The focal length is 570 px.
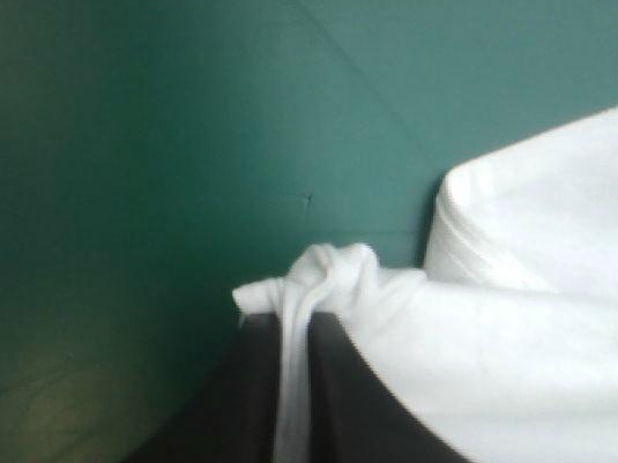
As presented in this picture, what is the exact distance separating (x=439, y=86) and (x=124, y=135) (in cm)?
9.2

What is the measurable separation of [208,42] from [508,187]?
95mm

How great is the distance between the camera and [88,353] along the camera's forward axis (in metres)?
0.16

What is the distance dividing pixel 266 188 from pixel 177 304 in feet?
0.13

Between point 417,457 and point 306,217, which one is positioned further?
point 306,217

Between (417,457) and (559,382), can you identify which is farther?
(559,382)

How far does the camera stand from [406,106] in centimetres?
16.5

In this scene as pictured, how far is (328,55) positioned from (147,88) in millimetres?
54

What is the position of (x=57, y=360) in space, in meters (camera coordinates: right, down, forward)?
(-0.069, 0.035, 0.157)

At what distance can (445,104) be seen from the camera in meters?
0.17

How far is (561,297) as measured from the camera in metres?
0.15

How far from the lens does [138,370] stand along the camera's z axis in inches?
6.19

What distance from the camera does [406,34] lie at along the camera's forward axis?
0.547 ft

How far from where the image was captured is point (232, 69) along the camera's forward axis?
16.5cm

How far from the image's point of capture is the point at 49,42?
0.16 metres

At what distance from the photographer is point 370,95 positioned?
16.5 centimetres

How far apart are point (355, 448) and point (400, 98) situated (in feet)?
0.38

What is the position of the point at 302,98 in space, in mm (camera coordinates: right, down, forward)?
(-2, -39, 164)

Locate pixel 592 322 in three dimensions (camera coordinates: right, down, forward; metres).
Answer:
(0.072, 0.023, 0.151)

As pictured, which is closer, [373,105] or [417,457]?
[417,457]
